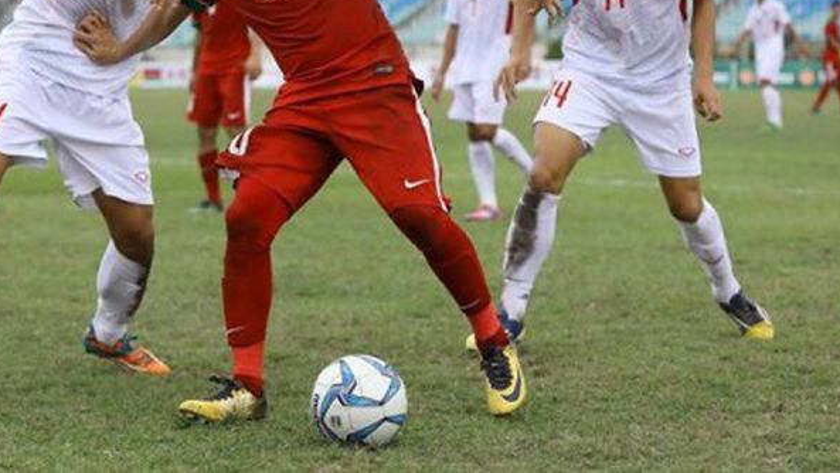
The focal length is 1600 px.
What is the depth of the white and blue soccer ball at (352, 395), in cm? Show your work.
Endpoints: (309, 400), (408, 401)
Real size ≈ 31.6 cm
Size in the image = √((408 - 309)² + (401 - 400)²) = 99 px
Distance = focal length · real size / size in the image = 1600 · 31.6 / 99 = 510.7 cm
